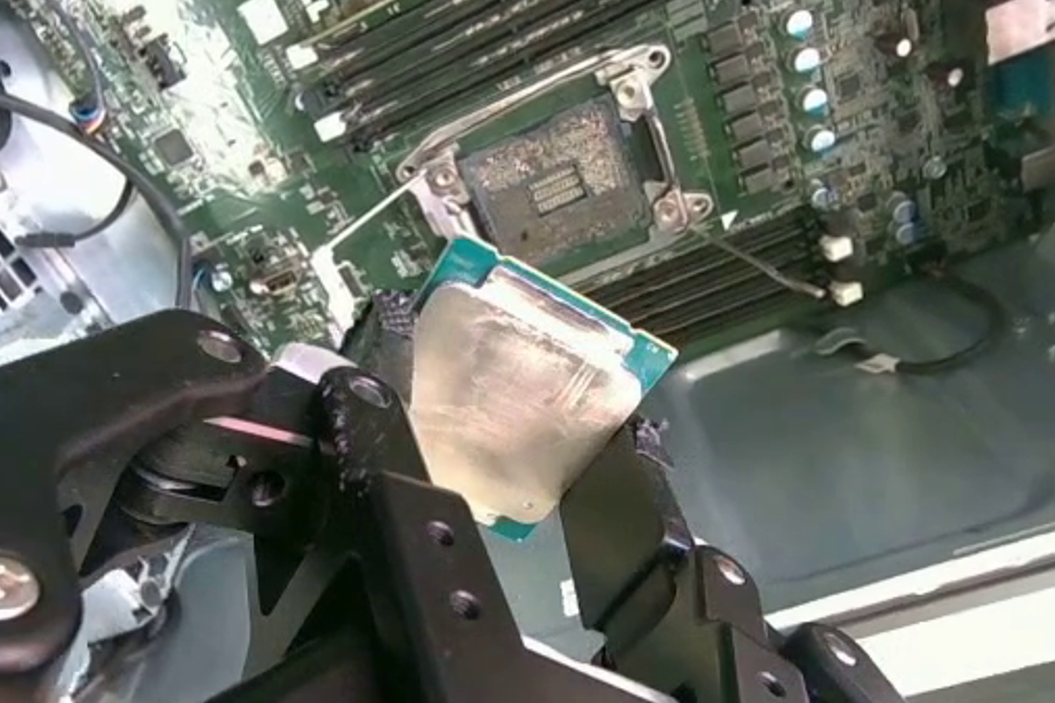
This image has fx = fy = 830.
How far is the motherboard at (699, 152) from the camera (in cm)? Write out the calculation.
Physical size ≈ 31.8 cm
Edge pixels: (125, 152), (1041, 152)
Apparent size = 1041 - 125 = 916 px
Depth = focal length · physical size / apparent size = 830 · 31.8 / 916 = 28.8 cm
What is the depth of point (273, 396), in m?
0.111
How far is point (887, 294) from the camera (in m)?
0.323
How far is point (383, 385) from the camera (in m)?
0.118
